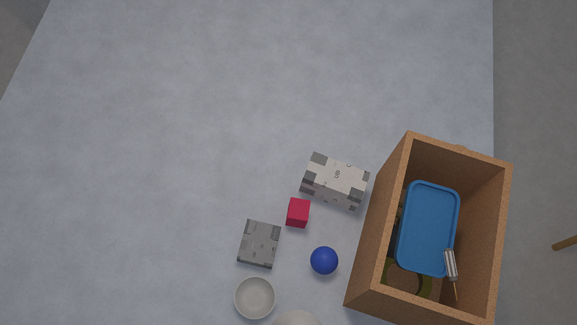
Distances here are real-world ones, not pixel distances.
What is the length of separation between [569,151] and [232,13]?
63.56 inches

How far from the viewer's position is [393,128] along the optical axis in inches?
43.81

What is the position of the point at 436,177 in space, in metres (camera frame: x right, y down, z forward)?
(0.301, 0.029, 0.954)

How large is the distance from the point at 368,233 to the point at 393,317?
0.529 feet

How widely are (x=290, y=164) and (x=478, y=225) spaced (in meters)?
0.406

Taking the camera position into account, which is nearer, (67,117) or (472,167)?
(472,167)

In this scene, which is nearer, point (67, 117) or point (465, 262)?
point (465, 262)

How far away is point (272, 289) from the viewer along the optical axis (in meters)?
0.922

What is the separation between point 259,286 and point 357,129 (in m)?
0.426

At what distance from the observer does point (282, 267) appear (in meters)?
0.957

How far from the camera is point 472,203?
94.5 centimetres

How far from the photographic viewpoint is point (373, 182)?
105.1cm

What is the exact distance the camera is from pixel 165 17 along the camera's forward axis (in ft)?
3.876

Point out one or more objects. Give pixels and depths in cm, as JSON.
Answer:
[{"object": "block", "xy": [297, 213], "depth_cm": 94.7}, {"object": "ball", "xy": [324, 260], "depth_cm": 91.4}, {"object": "box", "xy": [259, 244], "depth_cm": 94.2}]

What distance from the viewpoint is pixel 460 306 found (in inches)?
33.12

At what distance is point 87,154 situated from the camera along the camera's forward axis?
101.7 cm

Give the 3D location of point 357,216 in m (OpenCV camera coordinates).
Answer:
(0.150, 0.117, 1.016)

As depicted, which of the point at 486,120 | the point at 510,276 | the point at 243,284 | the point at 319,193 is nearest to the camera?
the point at 243,284
